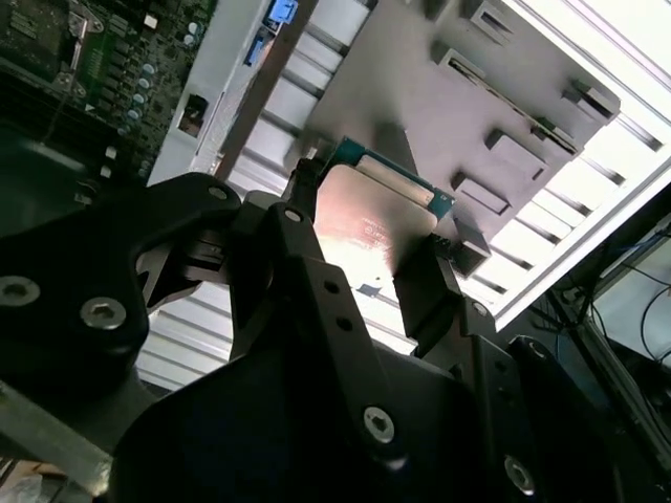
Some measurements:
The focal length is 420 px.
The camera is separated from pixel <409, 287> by 14.4 cm.
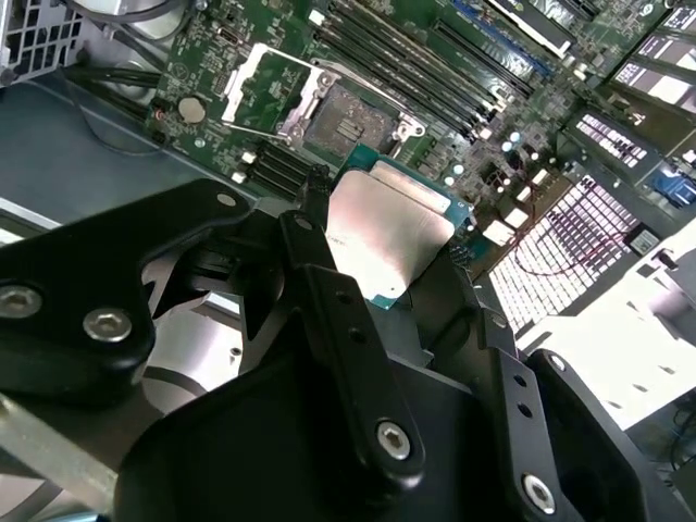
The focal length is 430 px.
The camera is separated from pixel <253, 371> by 7.4 cm.
